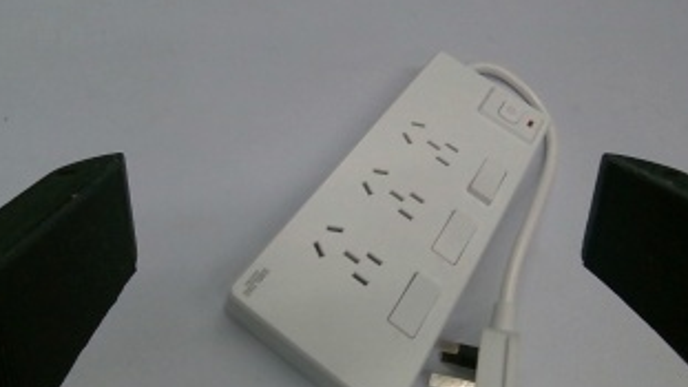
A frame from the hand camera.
1. How wide is the white power strip where the fingers would close on it?
The white power strip is approximately 8.4 centimetres in width.
2. How far from the camera would you say the white power strip is?
The camera's distance to the white power strip comes out to 23.8 centimetres.
